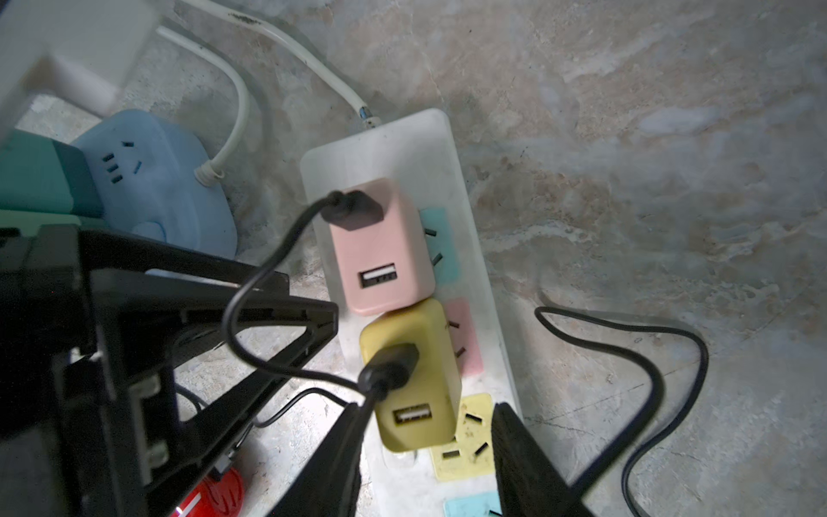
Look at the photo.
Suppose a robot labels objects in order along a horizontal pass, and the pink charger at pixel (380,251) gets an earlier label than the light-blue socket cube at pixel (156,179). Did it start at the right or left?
right
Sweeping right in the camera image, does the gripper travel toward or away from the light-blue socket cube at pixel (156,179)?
away from
